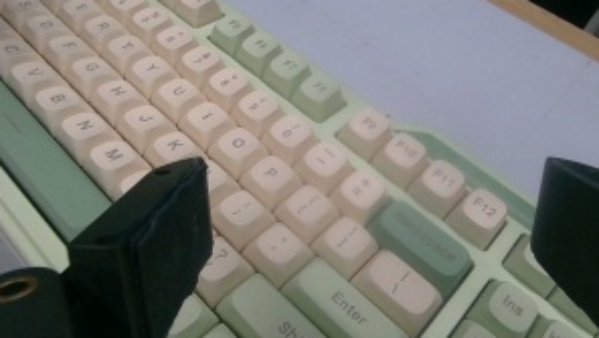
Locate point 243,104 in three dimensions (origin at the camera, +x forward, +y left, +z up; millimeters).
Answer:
(185, 23, 27)

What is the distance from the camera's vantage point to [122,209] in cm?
7.6

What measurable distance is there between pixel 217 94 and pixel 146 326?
133mm

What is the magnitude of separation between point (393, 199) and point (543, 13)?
0.356 metres

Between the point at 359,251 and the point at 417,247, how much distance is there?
0.068 ft

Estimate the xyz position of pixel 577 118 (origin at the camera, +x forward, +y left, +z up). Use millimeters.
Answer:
(276, -185, 34)

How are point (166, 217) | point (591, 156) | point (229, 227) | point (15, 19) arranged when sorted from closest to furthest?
point (166, 217)
point (229, 227)
point (15, 19)
point (591, 156)

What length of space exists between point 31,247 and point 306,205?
8.9cm

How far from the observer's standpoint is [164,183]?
0.085m

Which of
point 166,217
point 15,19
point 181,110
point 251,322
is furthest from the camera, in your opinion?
point 15,19

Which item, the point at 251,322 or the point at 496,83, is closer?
the point at 251,322

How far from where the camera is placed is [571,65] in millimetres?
319

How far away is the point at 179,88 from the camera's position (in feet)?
0.624

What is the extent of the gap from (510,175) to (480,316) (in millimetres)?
118

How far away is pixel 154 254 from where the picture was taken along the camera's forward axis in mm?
72

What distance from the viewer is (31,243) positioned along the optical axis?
148 mm

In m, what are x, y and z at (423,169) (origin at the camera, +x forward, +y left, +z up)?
(0.174, -0.050, 0.000)

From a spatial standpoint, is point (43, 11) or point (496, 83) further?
point (496, 83)

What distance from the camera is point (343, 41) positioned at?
11.52 inches

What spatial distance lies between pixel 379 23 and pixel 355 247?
21.7 centimetres

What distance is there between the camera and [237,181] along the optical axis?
169mm

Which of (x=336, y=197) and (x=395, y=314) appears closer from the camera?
(x=395, y=314)

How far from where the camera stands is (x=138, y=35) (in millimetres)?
213
